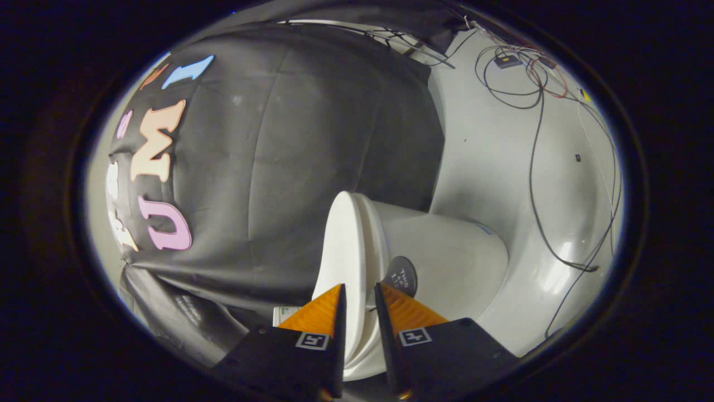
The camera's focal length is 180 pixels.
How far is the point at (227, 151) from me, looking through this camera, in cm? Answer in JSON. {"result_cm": 38.9}
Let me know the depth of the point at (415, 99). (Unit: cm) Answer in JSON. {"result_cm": 47.1}
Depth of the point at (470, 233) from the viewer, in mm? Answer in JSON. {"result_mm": 248}
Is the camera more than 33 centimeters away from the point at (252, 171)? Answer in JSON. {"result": true}
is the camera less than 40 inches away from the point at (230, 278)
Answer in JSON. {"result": true}
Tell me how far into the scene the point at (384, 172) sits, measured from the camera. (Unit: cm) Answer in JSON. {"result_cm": 50.1}
